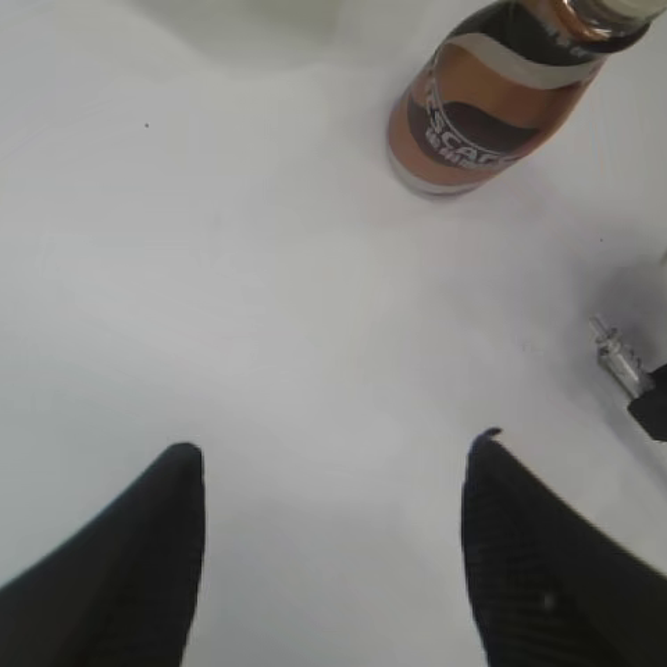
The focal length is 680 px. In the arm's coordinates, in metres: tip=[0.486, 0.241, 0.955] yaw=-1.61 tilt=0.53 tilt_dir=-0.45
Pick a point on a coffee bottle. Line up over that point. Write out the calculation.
Coffee bottle: pixel (499, 86)
Spot straight below the gripper: (230, 428)
Gap right in the picture ≈ 0.082 m
Gap up in the picture ≈ 0.125 m
Picture right, in the arm's axes = (cos(yaw), sin(yaw)) = (cos(-1.61), sin(-1.61)) = (-0.039, -0.999)
Picture up, in the arm's axes = (-sin(yaw), cos(yaw)) = (0.999, -0.039)
Move = gap right · picture right + gap up · picture up = 0.082 · (-0.039, -0.999) + 0.125 · (0.999, -0.039) = (0.122, -0.087) m
New position = tip + move = (0.486, 0.241) + (0.122, -0.087) = (0.608, 0.154) m
Length of the move = √(0.122² + (-0.087)²) = 0.150 m
Lined up before the move (within 0.02 m)? 0.150 ≥ 0.02, so no
